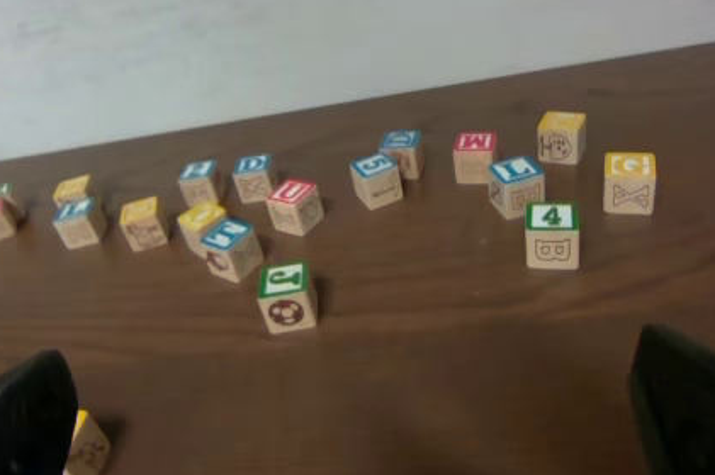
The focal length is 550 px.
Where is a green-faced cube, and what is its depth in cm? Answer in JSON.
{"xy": [287, 294], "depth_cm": 32.6}
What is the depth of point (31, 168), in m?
0.654
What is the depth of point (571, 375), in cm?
27.4
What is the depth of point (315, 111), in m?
0.622
